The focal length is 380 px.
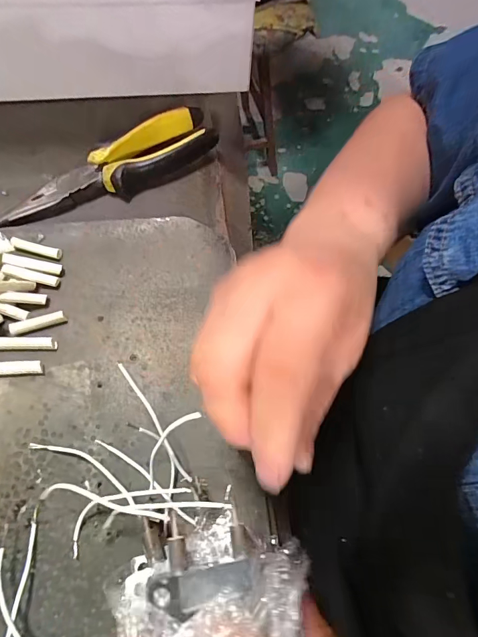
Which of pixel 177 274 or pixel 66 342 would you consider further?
pixel 177 274

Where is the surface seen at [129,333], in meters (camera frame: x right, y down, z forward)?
(-0.077, 0.011, 0.267)

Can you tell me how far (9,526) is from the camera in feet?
0.69

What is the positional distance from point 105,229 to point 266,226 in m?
1.06

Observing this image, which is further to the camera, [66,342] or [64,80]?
[64,80]

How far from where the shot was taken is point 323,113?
5.155 ft

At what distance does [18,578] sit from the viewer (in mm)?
203

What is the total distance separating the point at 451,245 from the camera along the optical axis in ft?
0.61

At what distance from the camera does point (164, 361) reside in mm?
261

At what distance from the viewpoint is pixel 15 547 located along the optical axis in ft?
0.68

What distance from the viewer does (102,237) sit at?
0.30m

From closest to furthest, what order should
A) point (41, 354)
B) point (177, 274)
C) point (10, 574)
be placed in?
point (10, 574)
point (41, 354)
point (177, 274)

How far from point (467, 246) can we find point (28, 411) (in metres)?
0.26

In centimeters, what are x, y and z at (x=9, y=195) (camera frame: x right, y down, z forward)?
(-18.6, -9.9, 31.6)

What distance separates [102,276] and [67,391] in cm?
8.9

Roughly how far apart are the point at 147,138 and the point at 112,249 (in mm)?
105

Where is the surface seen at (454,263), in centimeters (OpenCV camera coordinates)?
(10.5, -2.6, 18.6)

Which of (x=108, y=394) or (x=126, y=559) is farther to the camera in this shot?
(x=108, y=394)

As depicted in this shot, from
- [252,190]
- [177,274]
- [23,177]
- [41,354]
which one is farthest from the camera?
[252,190]

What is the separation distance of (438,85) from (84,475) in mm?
346

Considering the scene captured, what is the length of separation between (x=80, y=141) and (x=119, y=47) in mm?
83

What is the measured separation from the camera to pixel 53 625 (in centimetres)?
19.9

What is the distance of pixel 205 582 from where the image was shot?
0.519ft
